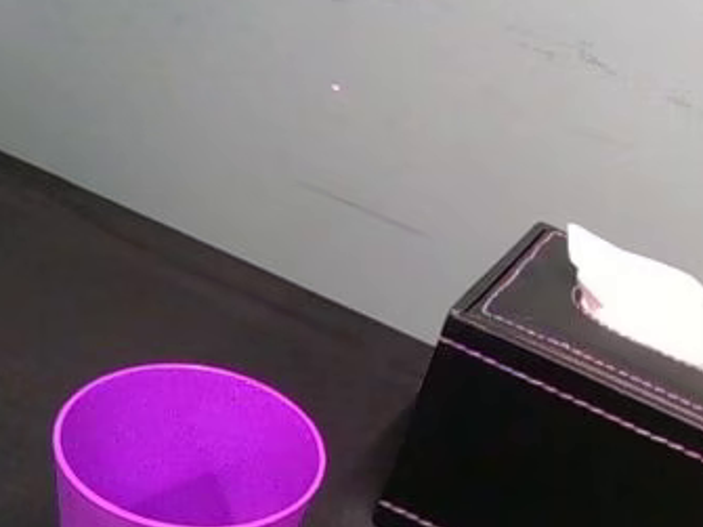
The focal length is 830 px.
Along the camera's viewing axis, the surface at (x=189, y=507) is 0.24 m out.
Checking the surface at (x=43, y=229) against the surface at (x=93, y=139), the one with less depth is the surface at (x=43, y=229).
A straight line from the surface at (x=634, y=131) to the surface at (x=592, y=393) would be 0.40 m long.
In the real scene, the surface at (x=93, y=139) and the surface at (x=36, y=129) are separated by 0.07 m, point to point.
